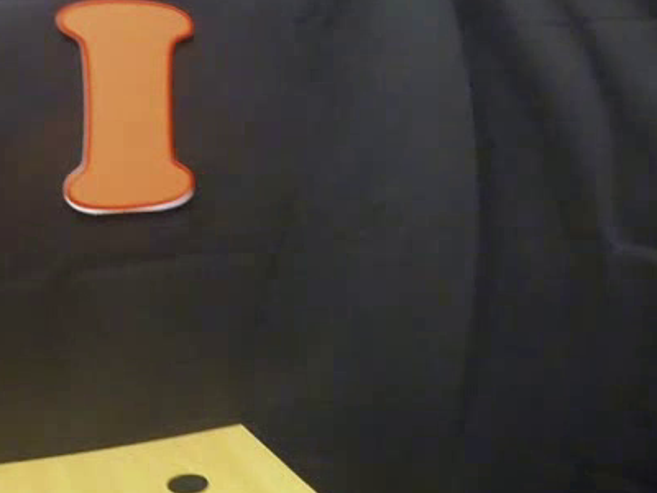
the spot at <128, 418> camera range (cm): 67.1
depth to the spot at <5, 71> (cm): 50.0
the spot at <459, 377> distance from viewpoint (cm): 76.7
